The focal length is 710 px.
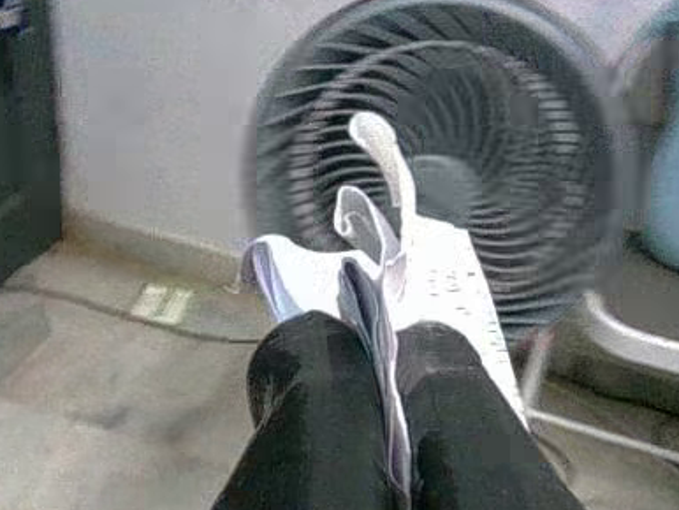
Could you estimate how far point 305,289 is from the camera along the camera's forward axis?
0.10 metres

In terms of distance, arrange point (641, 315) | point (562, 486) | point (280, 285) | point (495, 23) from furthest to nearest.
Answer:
point (641, 315), point (495, 23), point (280, 285), point (562, 486)

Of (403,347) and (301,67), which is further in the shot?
(301,67)

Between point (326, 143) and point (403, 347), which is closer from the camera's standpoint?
point (403, 347)

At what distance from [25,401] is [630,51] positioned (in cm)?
106.9

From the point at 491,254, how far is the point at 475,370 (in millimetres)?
438

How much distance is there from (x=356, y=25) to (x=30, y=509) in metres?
0.82

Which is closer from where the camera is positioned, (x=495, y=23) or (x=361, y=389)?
(x=361, y=389)

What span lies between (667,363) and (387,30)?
2.056 feet

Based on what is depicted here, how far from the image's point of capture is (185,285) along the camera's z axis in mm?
1416

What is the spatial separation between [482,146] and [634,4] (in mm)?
753

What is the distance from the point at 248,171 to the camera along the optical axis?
1.689 feet

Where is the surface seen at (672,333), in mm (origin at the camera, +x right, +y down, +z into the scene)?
(413, 99, 899)

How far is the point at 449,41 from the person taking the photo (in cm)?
47.2

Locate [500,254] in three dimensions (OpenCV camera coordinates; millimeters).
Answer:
(112, 0, 507)

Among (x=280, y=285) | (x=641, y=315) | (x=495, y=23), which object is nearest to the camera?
(x=280, y=285)

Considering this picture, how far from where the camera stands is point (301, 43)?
1.572ft

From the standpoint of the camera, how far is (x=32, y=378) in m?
1.15

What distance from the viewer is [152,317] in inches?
51.98

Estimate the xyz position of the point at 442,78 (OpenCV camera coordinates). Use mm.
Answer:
(66, -114, 480)

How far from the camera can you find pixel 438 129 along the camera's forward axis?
49.0cm

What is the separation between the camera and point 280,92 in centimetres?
48.8

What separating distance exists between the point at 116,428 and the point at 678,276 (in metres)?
0.86
